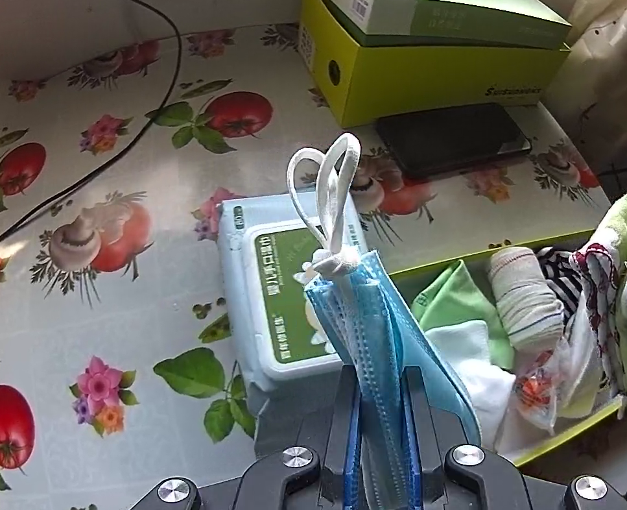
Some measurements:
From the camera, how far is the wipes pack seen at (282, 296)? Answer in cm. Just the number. 22.2
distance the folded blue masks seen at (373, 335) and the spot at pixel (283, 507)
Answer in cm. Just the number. 5.0
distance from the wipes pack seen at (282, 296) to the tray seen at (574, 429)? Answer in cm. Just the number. 23.2
